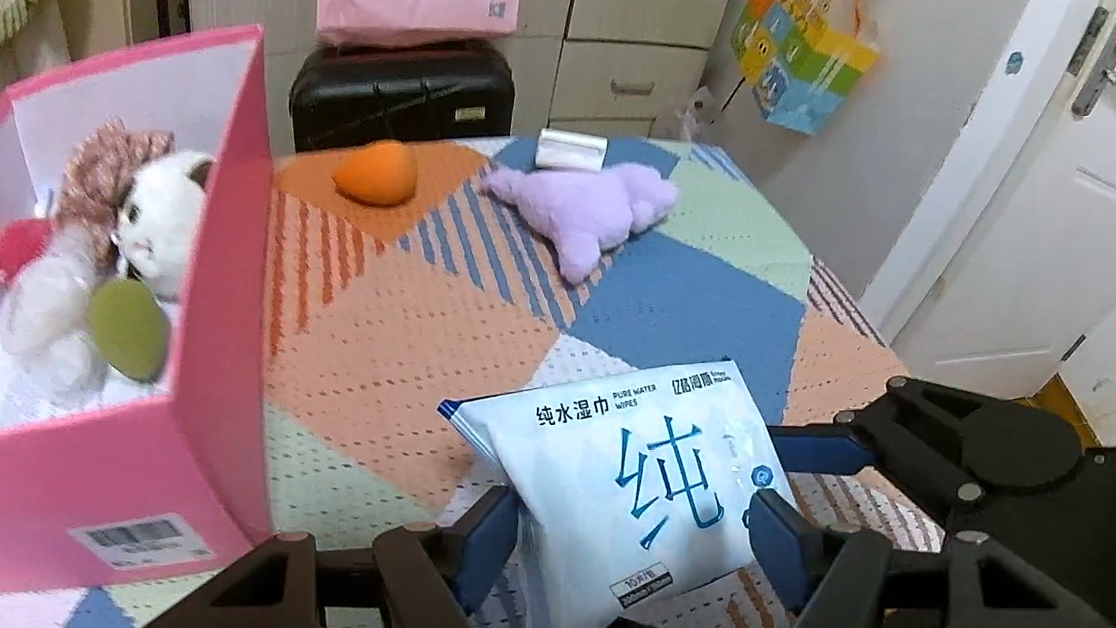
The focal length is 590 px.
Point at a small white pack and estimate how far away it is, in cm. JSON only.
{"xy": [633, 476], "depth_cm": 17.2}
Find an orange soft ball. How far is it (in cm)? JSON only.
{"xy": [377, 175], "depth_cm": 32.2}
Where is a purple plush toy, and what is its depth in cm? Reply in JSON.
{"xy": [585, 214], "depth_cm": 33.2}
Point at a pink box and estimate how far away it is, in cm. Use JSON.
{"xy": [185, 455], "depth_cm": 12.5}
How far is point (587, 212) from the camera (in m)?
0.333
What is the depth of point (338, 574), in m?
0.087
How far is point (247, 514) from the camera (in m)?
0.170
